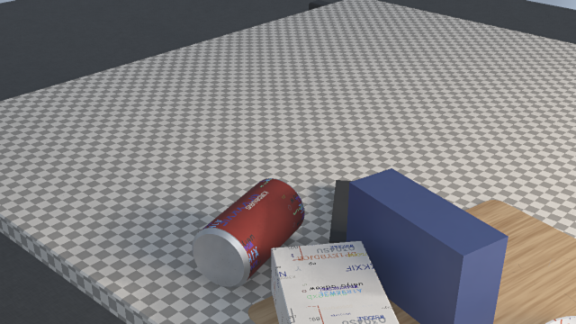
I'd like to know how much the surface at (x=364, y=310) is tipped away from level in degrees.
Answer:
0
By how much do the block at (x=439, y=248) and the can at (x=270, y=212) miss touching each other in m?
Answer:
0.059
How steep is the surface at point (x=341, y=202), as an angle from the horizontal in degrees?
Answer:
0
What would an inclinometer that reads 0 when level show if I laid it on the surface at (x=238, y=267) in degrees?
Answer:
90
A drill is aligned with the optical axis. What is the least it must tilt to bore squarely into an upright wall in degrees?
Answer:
27
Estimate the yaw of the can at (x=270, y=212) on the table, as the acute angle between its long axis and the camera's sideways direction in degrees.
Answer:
62
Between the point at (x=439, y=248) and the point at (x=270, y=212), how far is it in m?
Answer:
0.185
